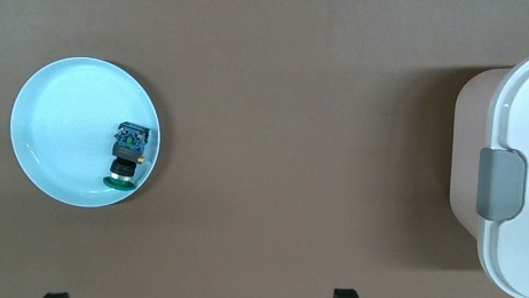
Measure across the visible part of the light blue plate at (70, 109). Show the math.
Actual span ~ 18.2 cm
Edges: (53, 197), (117, 67)
Span in pixels = sqrt((117 - 53)**2 + (197 - 67)**2) = 145 px
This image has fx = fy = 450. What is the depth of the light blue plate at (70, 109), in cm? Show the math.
Distance from the camera = focal length * actual span / span in pixels = 450 * 18.2 / 145 = 56.5 cm
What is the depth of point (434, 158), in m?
0.54
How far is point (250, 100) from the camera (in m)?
0.54
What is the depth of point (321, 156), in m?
0.55
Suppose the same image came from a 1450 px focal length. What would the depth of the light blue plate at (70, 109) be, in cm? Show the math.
Distance from the camera = focal length * actual span / span in pixels = 1450 * 18.2 / 145 = 182.0 cm
